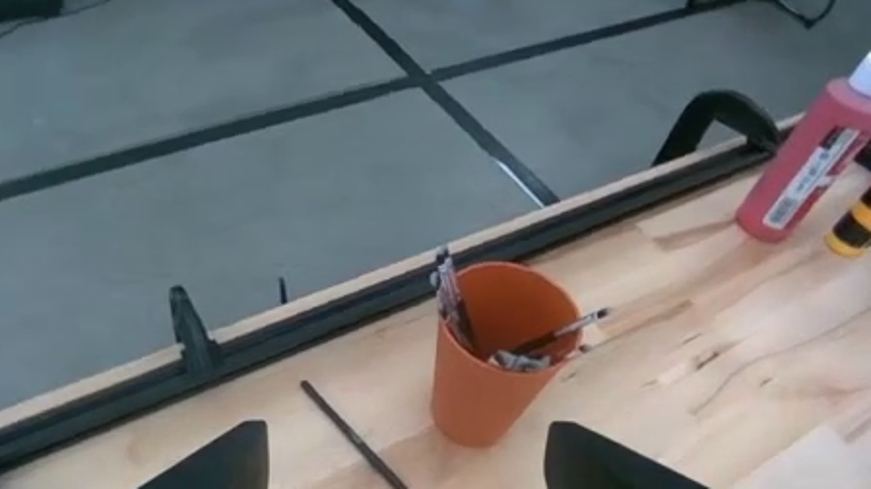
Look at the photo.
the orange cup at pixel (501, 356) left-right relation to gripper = right
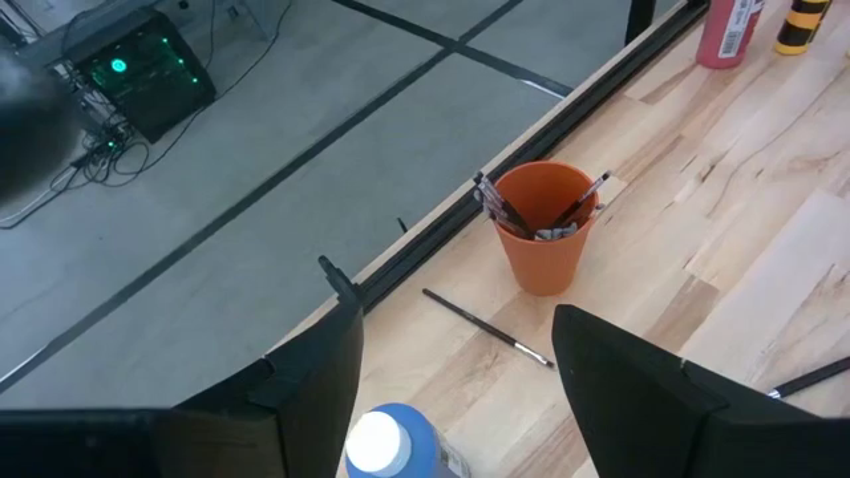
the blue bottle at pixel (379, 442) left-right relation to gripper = left
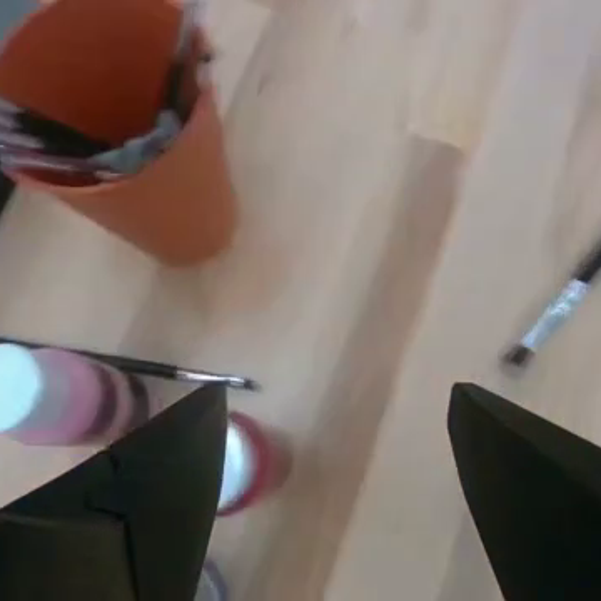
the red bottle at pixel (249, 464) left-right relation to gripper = left
